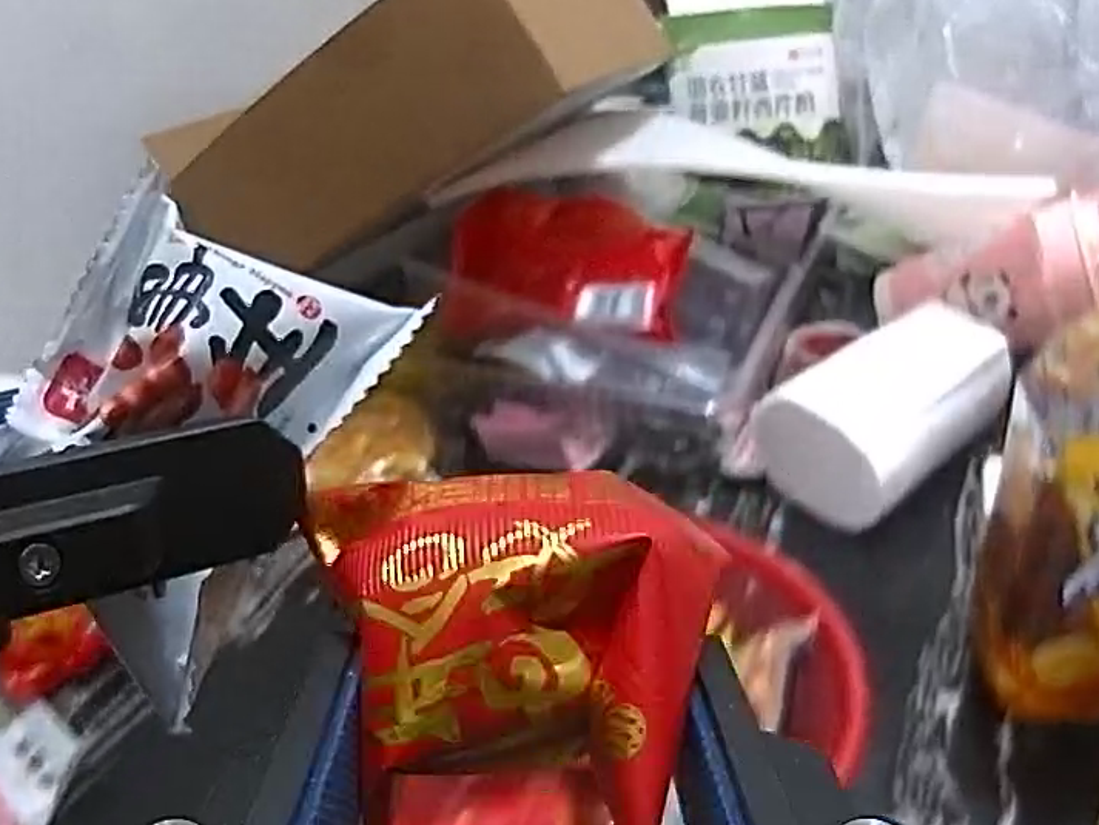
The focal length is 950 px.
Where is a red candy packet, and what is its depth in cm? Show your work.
Location: (527, 622)
Opposite edges: (362, 666), (695, 666)
Size in the image = 695 - 362 = 333 px
True size ~ 3.7 cm
Depth = focal length * true size / size in the image = 950 * 3.7 / 333 = 10.6 cm
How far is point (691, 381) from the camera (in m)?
0.484
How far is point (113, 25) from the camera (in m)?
0.501
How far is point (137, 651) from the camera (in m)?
0.120
